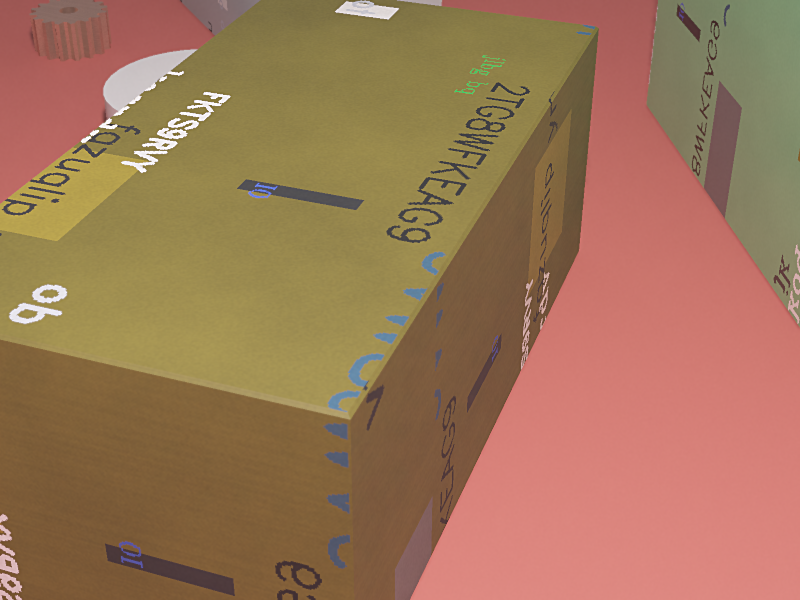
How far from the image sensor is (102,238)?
279mm

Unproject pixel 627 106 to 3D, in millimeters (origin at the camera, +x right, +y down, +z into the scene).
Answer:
(89, -76, 517)

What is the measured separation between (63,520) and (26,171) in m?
0.228

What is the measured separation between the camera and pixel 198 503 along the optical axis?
0.254 metres

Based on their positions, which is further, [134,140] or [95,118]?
[95,118]

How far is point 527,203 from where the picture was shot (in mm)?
334

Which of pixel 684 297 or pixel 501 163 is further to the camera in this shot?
pixel 684 297

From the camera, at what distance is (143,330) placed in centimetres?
25.0

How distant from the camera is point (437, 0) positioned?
50.7cm

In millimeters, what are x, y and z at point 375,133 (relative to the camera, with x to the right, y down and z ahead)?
(-6, -40, 322)

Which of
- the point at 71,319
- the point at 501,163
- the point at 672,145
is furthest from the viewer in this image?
the point at 672,145

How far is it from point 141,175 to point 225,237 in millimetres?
36

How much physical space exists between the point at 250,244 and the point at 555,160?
112mm

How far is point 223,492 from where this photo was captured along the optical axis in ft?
0.819

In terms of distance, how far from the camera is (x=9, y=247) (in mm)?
276

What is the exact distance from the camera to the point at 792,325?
0.389 m

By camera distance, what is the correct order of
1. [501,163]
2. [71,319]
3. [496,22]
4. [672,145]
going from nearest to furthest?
[71,319], [501,163], [496,22], [672,145]

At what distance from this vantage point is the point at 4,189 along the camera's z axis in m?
0.458

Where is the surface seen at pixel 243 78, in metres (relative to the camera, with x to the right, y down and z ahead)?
(-0.041, -0.058, 0.349)

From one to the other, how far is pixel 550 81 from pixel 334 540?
0.154 m

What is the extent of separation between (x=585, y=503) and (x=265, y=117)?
124 mm

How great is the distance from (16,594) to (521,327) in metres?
0.146

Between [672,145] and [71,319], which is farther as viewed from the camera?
[672,145]
